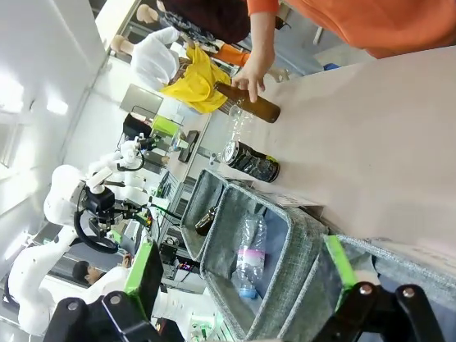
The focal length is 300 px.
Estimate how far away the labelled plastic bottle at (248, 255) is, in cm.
58.8
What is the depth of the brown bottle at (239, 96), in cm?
81.7
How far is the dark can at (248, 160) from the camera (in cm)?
69.2
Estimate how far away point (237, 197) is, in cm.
65.8
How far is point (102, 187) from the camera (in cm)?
73.7
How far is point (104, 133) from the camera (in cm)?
519.3
